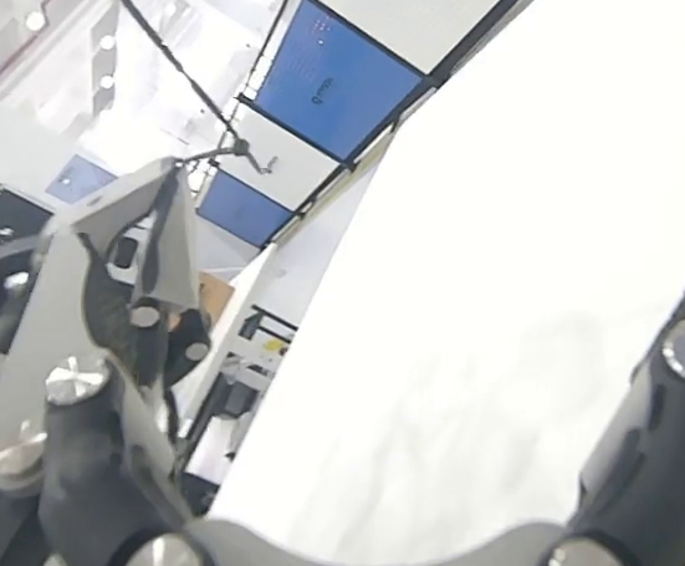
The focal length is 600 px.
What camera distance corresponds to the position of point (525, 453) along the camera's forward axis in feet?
0.775

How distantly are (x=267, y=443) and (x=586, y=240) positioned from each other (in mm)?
412

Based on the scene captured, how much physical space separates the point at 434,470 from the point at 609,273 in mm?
132

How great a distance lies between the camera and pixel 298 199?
16.205ft

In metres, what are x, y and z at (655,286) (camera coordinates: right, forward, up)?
(0.124, 0.208, 0.000)

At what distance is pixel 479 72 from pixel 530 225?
1.021 ft

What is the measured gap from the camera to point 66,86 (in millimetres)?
7305

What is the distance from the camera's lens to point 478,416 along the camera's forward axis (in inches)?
11.01

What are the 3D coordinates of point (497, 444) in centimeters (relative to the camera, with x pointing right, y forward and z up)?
(7.3, 25.6, -6.9)

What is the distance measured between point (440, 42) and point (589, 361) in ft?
10.194

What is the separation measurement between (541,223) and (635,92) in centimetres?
8.8

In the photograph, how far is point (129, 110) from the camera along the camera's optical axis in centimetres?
757.6

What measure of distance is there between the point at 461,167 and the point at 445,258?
0.101 metres

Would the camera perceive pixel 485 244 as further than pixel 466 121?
No

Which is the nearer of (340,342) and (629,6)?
(629,6)

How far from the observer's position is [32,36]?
7117mm

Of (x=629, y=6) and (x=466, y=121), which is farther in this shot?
(x=466, y=121)

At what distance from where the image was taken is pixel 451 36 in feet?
9.473

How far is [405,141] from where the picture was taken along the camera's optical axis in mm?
709

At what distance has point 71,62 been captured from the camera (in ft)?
23.804

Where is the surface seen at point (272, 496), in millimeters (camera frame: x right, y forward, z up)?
(-49, 499, -170)
